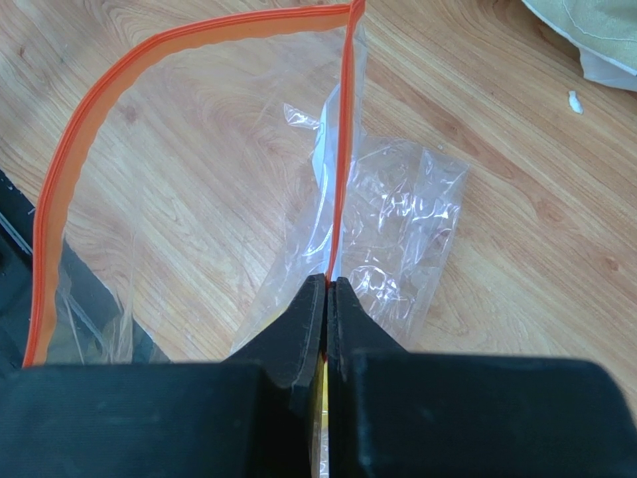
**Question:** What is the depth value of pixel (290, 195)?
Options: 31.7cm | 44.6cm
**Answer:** 31.7cm

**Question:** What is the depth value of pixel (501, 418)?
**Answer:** 3.1cm

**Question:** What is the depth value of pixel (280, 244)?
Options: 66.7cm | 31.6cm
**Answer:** 31.6cm

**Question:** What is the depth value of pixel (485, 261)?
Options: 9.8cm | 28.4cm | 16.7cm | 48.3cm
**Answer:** 28.4cm

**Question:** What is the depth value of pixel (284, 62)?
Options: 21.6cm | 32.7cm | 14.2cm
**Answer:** 32.7cm

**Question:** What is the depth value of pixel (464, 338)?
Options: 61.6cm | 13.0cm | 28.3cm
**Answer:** 28.3cm

